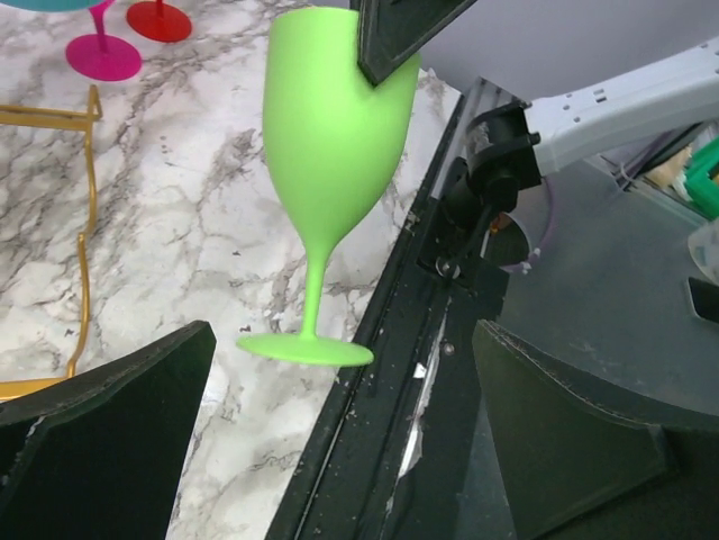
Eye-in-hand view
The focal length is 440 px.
How far away does pixel 73,367 sit from the point where this was shot?
1) 21.4 inches
2) 7.4 inches
3) 36.3 inches
4) 12.6 inches
4) 12.6 inches

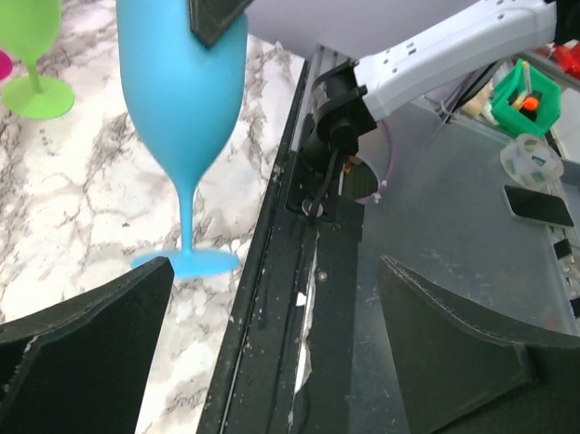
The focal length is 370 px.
How far away does pixel 516,110 sit from the point where this was shot?
1) 121.1 inches
2) 48.9 inches
3) 76.9 inches
4) 31.1 inches
4) 31.1 inches

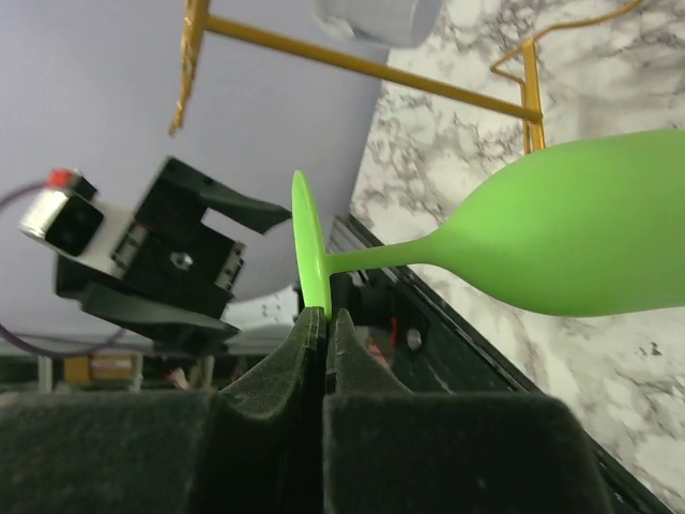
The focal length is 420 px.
How far away does pixel 549,361 sit from the point where this was shot?
1) 65.1 inches
2) 31.5 inches
3) 15.3 inches
4) 134.4 inches
3) 15.3 inches

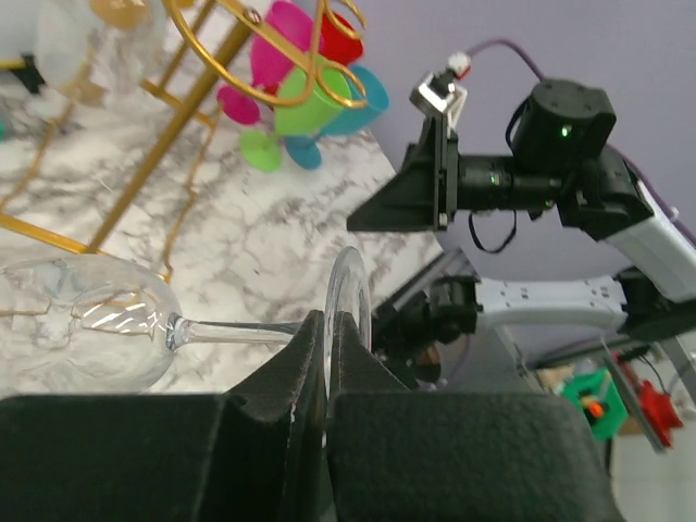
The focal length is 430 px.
How far away does pixel 114,323 sit from the point where this was shot?
1) 41.8 inches
2) 22.5 inches
3) 6.5 inches
4) 12.1 inches
3) 6.5 inches

